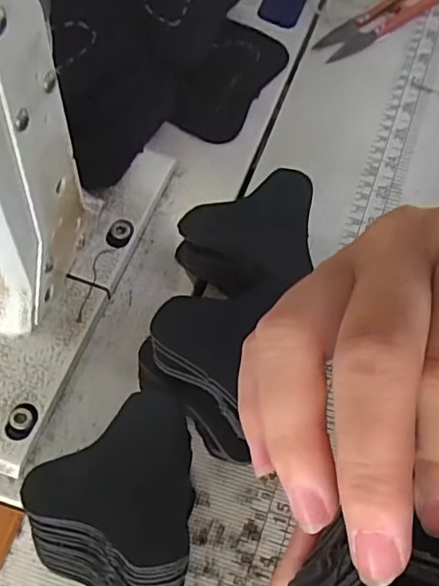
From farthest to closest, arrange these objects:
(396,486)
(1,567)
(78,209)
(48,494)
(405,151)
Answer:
(405,151), (78,209), (1,567), (48,494), (396,486)

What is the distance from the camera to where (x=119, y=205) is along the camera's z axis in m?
0.32

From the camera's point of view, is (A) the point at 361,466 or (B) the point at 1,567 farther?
(B) the point at 1,567

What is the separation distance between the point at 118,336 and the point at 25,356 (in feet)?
0.15

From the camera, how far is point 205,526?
236 millimetres

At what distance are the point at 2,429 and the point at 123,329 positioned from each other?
2.99 inches

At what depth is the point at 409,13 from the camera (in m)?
0.45

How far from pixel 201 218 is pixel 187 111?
0.11 metres

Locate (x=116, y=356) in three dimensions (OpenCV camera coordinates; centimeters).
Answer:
(-5.1, 3.4, 28.1)

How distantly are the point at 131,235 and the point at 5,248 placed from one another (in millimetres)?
84

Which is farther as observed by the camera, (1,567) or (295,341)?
(1,567)

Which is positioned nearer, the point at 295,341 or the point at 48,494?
the point at 295,341

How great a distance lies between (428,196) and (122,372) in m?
0.21

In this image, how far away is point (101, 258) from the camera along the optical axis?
298 millimetres

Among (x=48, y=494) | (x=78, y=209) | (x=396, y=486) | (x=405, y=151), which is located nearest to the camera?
(x=396, y=486)

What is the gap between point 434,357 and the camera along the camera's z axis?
11.7cm

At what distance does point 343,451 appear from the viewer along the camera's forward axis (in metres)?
0.11

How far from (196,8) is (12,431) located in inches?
10.73

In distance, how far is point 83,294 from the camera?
0.29 meters

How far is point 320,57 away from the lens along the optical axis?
1.376 ft

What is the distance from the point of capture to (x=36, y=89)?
21.1 cm

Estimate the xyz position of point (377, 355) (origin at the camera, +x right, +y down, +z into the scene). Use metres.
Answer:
(0.032, 0.013, 0.109)

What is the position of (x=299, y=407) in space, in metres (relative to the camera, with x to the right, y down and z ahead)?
(0.018, 0.026, 0.120)
